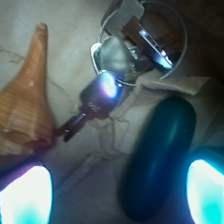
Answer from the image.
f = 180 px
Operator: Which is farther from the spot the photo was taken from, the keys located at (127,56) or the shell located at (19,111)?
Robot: keys
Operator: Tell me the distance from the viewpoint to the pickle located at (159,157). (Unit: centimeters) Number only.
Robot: 9.1
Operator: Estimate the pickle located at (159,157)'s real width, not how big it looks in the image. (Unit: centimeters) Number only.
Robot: 2.6
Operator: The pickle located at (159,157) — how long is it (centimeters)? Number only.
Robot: 7.2
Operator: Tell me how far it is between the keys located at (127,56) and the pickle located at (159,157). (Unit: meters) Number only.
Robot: 0.057
